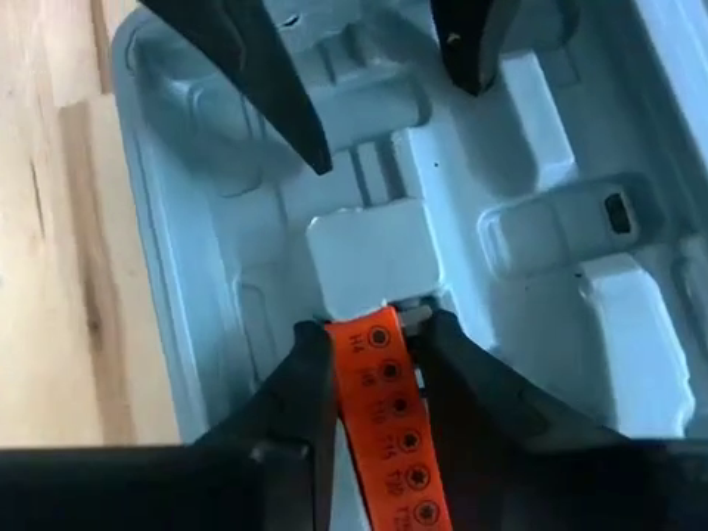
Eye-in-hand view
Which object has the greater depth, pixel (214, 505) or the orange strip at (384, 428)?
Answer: The orange strip at (384, 428)
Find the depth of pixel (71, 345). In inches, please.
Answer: Approximately 4 inches
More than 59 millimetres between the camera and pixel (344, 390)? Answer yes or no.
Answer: Yes
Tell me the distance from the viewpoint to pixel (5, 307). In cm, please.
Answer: Approximately 10 centimetres
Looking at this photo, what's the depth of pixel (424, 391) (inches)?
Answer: Approximately 4 inches
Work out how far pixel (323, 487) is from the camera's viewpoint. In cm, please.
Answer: Approximately 7 centimetres
